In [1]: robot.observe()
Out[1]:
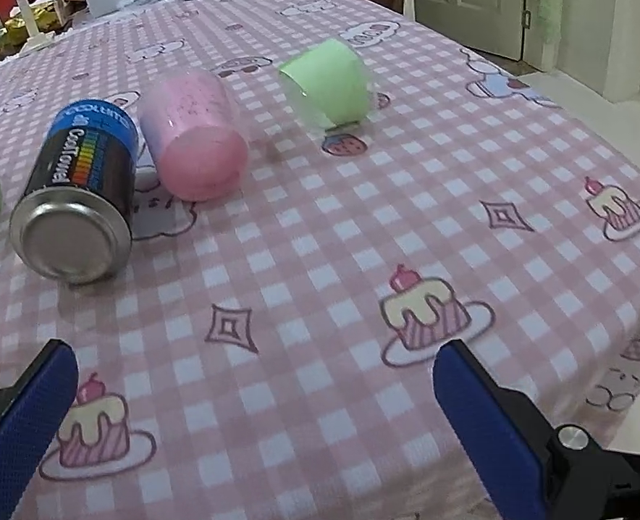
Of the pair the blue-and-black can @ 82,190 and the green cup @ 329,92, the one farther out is the green cup.
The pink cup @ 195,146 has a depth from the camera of twenty-three centimetres.
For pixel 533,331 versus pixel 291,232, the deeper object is pixel 291,232.
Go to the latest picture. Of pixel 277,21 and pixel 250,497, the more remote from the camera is pixel 277,21.
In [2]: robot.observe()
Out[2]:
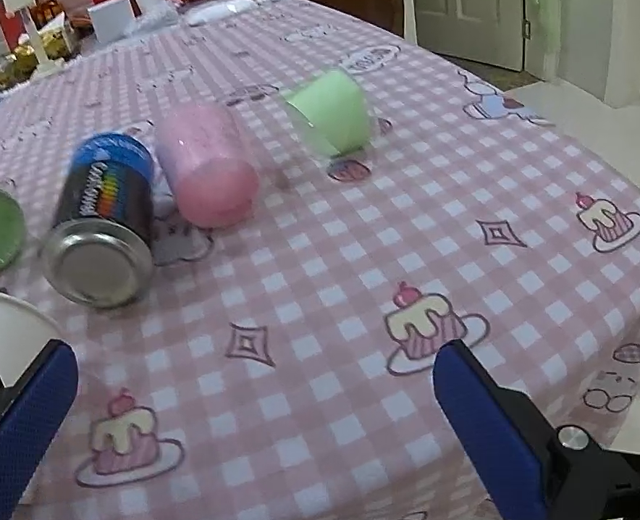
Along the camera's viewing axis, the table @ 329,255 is twenty-six centimetres out.
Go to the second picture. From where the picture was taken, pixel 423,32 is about two hundred thirty centimetres away.
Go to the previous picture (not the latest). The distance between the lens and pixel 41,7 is seventy centimetres.
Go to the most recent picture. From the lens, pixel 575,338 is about nineteen centimetres away.
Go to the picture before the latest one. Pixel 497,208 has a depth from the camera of twenty-four centimetres.
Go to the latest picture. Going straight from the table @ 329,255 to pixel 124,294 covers twelve centimetres.
